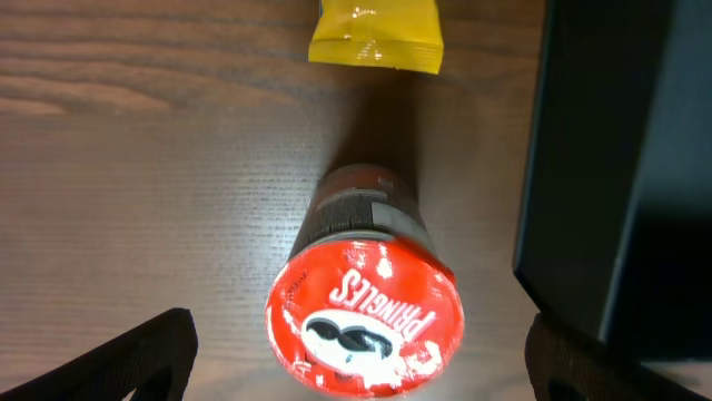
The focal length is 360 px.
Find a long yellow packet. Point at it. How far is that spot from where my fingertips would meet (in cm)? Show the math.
Where the fingertips would meet: at (355, 329), depth ≈ 9.5 cm
Long yellow packet: at (374, 32), depth ≈ 17.0 cm
Ahead = object depth - fingertip depth = 17.0 - 9.5 = 7.5 cm
Right of the fingertips ≈ 0.8 cm
Down from the fingertips ≈ -11.3 cm
Straight-line distance = √(ahead² + right² + down²) = √(7.5² + 0.8² + (-11.3)²) = 13.6 cm
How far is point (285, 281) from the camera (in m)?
0.12
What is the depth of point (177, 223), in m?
0.23
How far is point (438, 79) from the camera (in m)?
0.20
